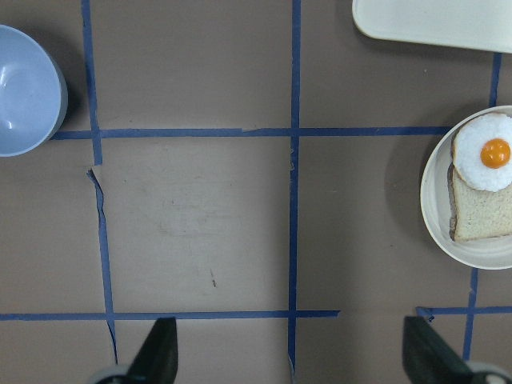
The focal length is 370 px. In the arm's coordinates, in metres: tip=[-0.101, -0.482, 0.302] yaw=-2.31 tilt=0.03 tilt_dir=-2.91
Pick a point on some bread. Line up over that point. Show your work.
Bread: pixel (481, 212)
Spot straight below the gripper: (264, 207)
Gap right in the image ≈ 0.265 m
Gap up in the image ≈ -0.009 m
Image right, in the arm's axes = (cos(yaw), sin(yaw)) = (cos(-2.31), sin(-2.31)) = (-0.674, -0.739)
Image up, in the arm's axes = (-sin(yaw), cos(yaw)) = (0.739, -0.674)
Move = gap right × image right + gap up × image up = 0.265 × (-0.674, -0.739) + (-0.009) × (0.739, -0.674) = (-0.185, -0.190) m
Target = tip + move = (-0.101, -0.482) + (-0.185, -0.190) = (-0.286, -0.672) m
Distance to move = √((-0.185)² + (-0.190)²) = 0.265 m
Lined up to begin with (within 0.02 m)? 0.265 ≥ 0.02, so no
